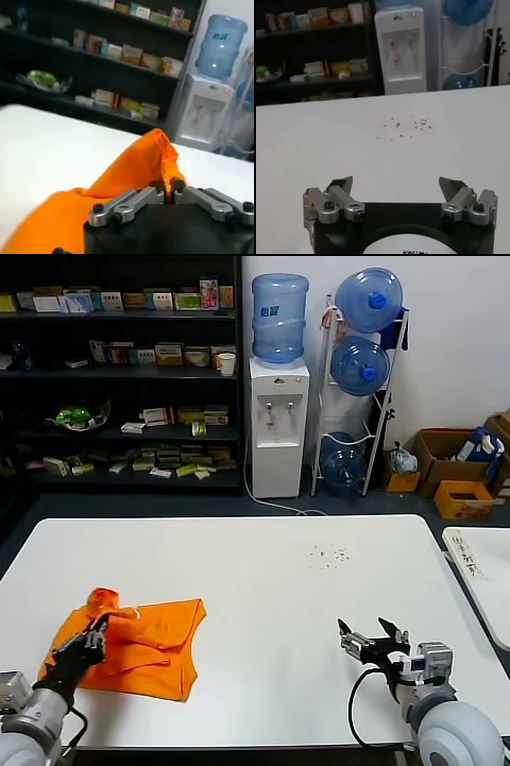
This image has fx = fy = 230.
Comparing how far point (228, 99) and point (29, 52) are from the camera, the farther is point (29, 52).
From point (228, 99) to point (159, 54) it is 66 centimeters.
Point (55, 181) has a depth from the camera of 40 centimeters.
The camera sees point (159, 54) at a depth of 180 centimeters.
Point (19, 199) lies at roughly 35 centimeters from the camera.
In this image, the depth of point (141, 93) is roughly 190 centimeters.
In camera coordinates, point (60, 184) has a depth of 40 centimeters.
